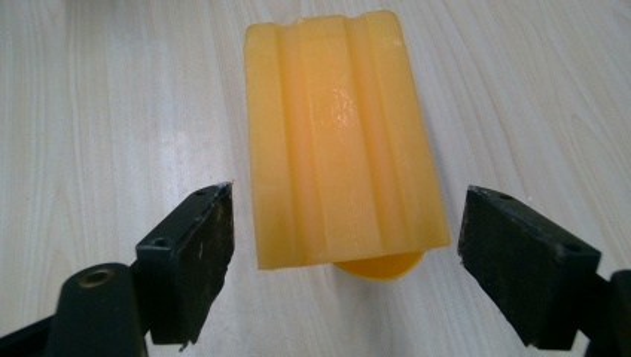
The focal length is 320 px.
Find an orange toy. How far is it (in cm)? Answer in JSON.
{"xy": [343, 140], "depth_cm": 12.6}
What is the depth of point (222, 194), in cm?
9.2
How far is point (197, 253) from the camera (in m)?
0.073
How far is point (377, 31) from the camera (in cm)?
13.9
